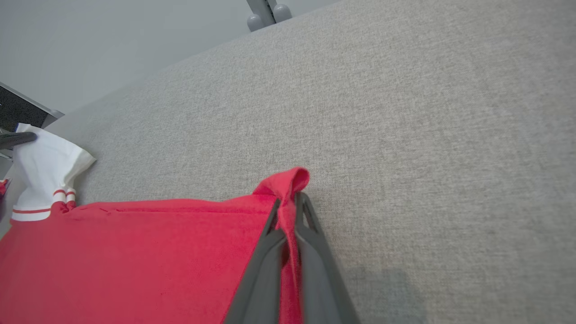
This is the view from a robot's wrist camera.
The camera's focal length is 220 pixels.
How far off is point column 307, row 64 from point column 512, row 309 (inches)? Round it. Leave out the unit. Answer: 8
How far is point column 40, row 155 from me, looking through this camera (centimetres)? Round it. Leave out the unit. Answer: 24
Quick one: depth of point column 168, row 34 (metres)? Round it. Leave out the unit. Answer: 0.57
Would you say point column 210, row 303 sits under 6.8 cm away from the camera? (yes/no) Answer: no
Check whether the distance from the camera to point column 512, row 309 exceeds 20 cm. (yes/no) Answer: no
